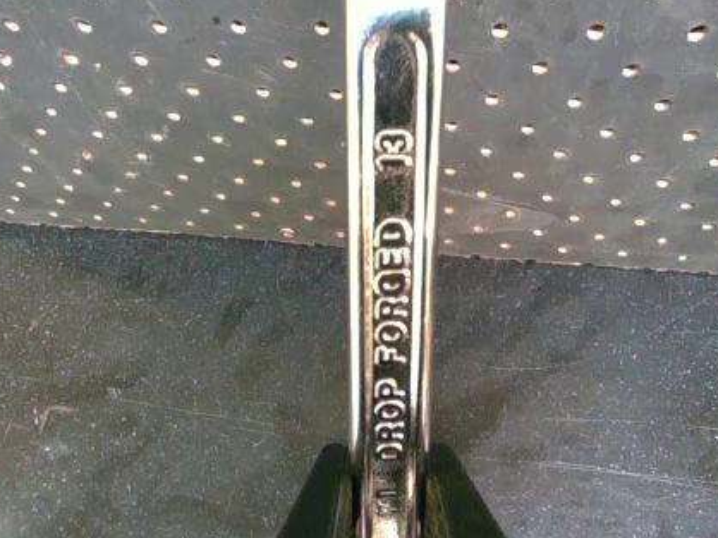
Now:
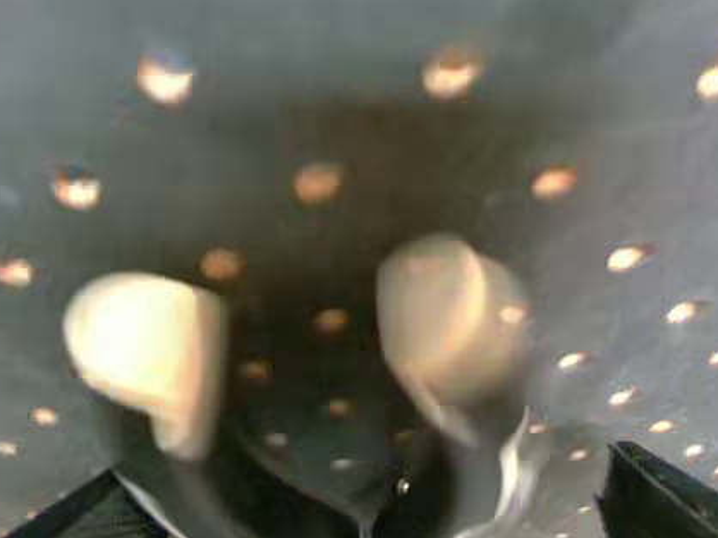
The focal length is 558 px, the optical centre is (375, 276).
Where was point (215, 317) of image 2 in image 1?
out of view
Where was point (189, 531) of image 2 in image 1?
out of view
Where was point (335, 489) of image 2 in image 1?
out of view
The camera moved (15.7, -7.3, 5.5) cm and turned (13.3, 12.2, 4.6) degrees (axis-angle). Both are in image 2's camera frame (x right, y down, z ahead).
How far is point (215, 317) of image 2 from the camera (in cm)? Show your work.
In image 1: out of view, so can't triangulate
Depth ≈ 7.5 cm
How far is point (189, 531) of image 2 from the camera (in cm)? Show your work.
In image 1: out of view, so can't triangulate
Depth ≈ 8.9 cm
